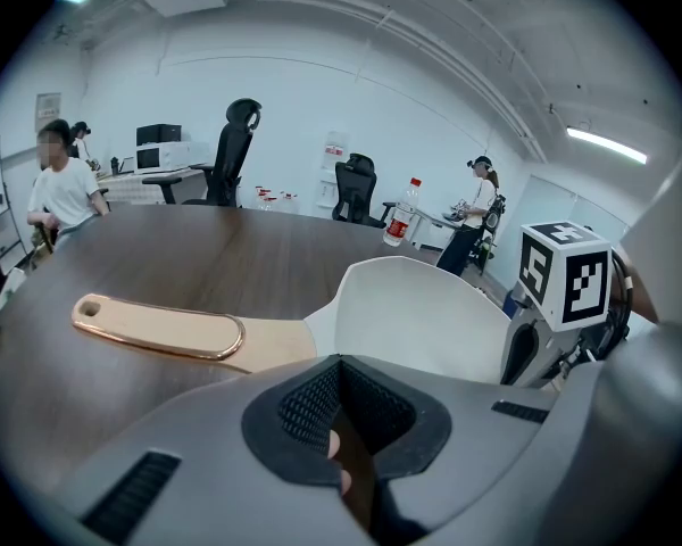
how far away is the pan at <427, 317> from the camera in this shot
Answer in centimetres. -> about 28.5 centimetres
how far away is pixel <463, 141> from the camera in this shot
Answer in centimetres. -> about 214.1 centimetres
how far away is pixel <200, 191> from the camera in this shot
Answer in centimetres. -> about 156.6 centimetres
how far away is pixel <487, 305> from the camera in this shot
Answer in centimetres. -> about 24.8 centimetres
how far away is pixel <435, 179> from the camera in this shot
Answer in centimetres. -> about 238.2 centimetres
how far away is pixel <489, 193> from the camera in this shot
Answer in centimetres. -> about 144.6 centimetres
